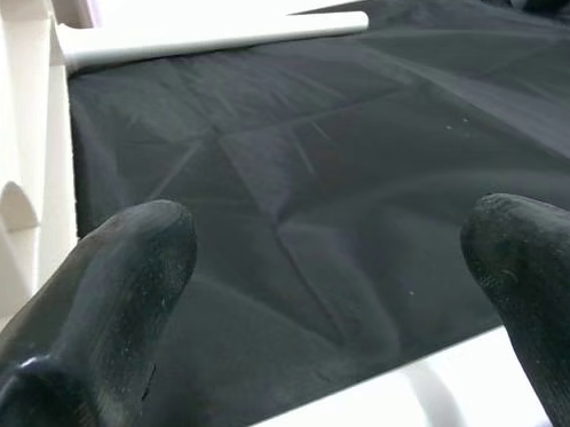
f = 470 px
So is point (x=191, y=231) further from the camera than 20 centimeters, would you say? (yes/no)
no
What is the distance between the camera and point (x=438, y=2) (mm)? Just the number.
633
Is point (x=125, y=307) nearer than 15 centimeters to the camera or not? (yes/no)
yes
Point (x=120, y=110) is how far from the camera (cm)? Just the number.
37.2
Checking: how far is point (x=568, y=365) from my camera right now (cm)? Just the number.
6.9
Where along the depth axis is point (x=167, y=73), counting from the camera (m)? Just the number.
0.444
